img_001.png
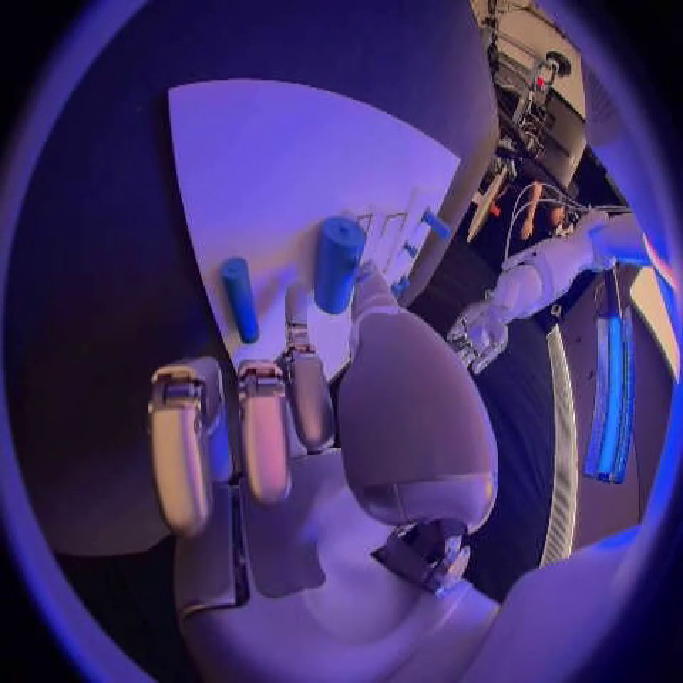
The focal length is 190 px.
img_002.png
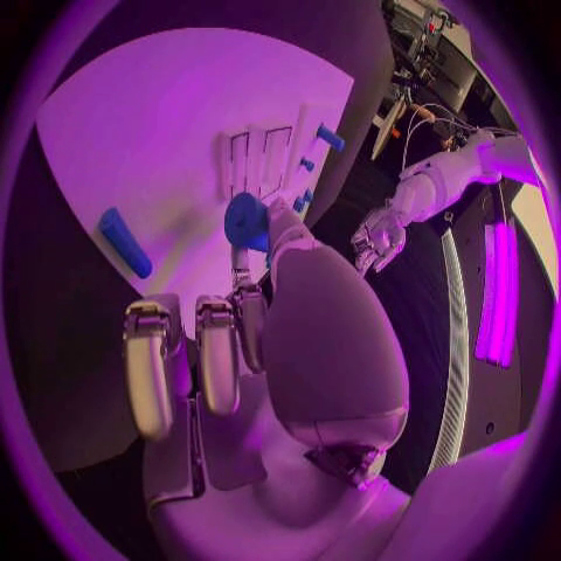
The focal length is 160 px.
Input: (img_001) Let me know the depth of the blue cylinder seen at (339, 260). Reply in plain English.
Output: 12.7 cm, roughly.
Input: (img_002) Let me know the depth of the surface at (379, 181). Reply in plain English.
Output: Roughly 139.8 cm from the viewpoint.
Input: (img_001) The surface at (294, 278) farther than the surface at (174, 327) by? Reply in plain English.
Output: Approximately 5.2 cm.
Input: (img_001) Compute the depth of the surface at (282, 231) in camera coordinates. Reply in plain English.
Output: Roughly 11.0 cm.
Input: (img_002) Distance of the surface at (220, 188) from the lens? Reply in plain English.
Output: I'd estimate 13.7 cm.
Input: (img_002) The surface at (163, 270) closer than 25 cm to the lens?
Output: Yep
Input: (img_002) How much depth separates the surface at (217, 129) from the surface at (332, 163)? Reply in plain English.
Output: 25.6 cm.
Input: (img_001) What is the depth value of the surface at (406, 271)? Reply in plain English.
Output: It's about 34.2 cm away.
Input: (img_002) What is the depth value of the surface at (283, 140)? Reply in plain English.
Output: 13.9 cm, roughly.
